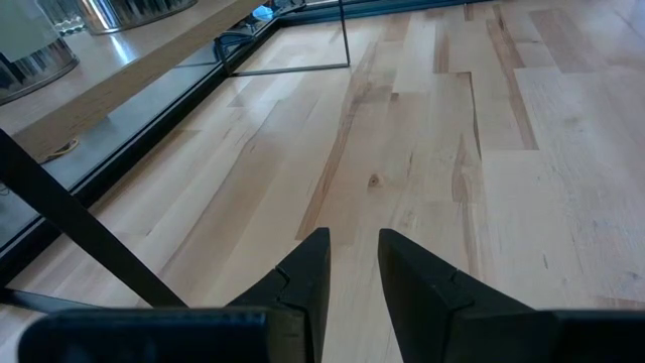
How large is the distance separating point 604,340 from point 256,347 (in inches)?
1.52

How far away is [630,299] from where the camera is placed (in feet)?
0.443

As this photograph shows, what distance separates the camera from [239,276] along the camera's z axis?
0.631 ft

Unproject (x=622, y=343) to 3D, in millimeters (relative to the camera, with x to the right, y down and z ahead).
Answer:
(33, 18, 36)

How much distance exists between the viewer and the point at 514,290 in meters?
0.148

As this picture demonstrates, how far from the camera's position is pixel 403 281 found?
3.22 inches

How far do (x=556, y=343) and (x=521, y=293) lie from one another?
5.14 inches

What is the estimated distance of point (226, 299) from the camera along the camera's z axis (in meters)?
0.182

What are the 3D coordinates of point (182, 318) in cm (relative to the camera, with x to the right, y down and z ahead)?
(-1.6, 1.5, 3.5)

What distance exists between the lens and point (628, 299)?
0.135m

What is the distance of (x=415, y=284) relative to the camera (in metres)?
0.074

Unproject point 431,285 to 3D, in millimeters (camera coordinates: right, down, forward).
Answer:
(22, 21, 67)

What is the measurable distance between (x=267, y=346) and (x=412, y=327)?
0.171 ft

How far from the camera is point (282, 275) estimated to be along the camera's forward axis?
0.237ft

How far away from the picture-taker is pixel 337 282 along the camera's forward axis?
17.3 centimetres
